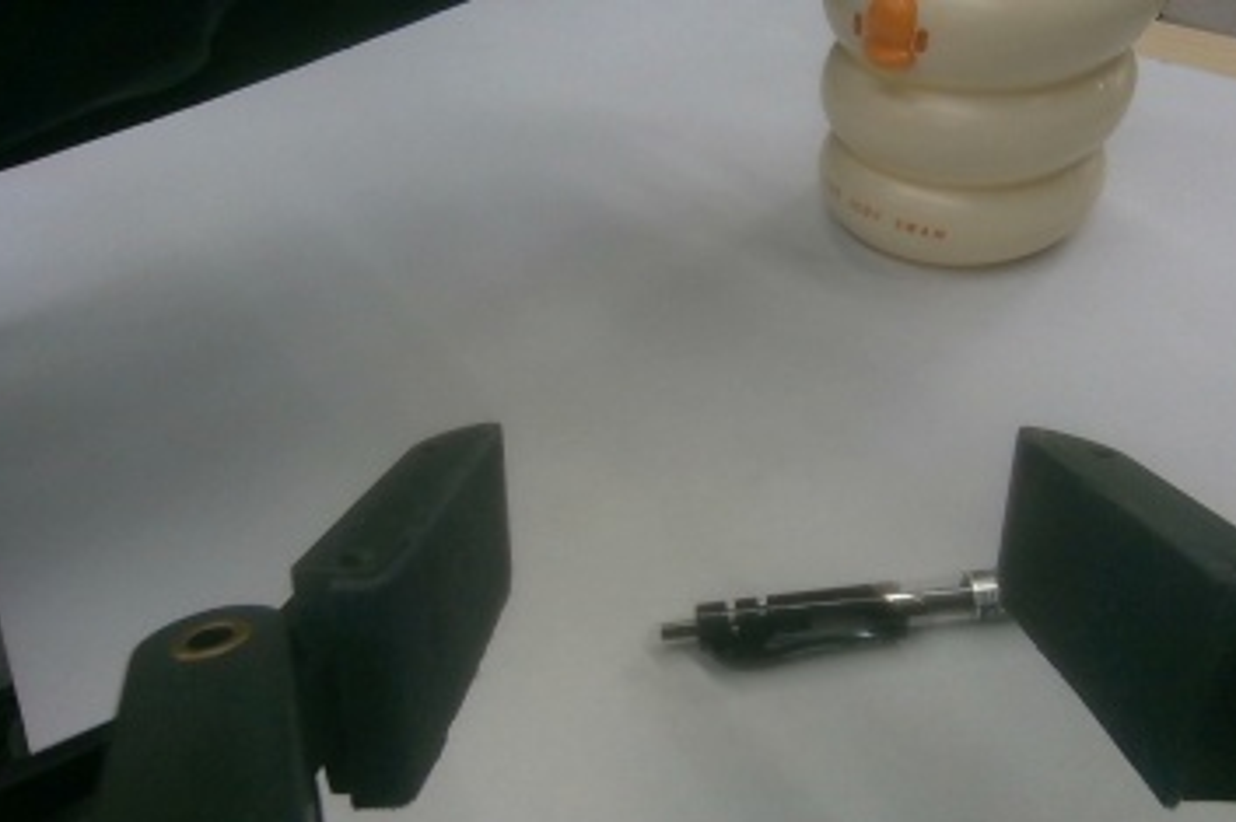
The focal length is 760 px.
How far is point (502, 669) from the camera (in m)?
0.190
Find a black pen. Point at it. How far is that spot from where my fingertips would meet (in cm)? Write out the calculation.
Where the fingertips would meet: pixel (745, 464), depth ≈ 11.2 cm
Black pen: pixel (765, 627), depth ≈ 18.1 cm
Ahead = object depth - fingertip depth = 18.1 - 11.2 = 6.9 cm
Right of the fingertips ≈ 1.0 cm
Down from the fingertips ≈ 4.3 cm
Straight-line distance = √(ahead² + right² + down²) = √(6.9² + 1.0² + 4.3²) = 8.2 cm
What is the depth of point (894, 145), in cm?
24.7
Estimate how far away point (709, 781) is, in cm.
16.7
